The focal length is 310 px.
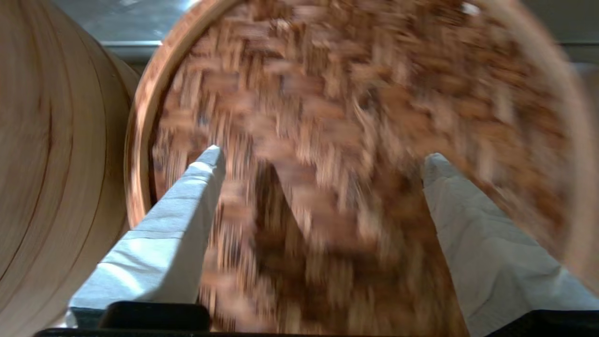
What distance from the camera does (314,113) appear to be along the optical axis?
0.179 metres

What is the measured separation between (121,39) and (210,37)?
204mm

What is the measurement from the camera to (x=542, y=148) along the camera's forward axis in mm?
175

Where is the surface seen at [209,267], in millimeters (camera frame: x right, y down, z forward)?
(-52, 55, 175)

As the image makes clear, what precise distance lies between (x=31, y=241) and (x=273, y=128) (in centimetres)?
12.6

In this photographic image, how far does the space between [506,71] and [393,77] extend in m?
0.067

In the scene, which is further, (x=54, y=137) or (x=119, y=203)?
(x=119, y=203)

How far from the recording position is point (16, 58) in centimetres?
12.5

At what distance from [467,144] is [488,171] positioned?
0.019 meters

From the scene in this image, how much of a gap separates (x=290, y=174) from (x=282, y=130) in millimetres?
26

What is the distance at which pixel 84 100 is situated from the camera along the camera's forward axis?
0.544ft

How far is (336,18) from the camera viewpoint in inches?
7.17

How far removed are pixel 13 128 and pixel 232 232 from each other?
10.7 centimetres

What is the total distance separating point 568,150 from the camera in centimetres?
17.3

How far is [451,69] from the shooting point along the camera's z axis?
0.179 m

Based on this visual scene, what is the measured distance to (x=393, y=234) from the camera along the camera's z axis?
0.173 metres

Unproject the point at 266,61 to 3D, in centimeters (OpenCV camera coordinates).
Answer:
(-2.0, -6.7, 18.2)

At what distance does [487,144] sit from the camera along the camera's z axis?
0.176 metres

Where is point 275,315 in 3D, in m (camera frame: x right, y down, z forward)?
(-0.014, 0.081, 0.172)
